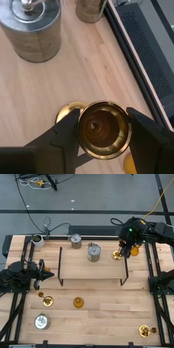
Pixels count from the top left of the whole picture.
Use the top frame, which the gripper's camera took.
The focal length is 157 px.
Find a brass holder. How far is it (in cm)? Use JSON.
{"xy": [101, 126], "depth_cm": 10.0}
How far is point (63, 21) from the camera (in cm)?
43.4
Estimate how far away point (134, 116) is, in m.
0.090
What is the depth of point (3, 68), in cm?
24.2
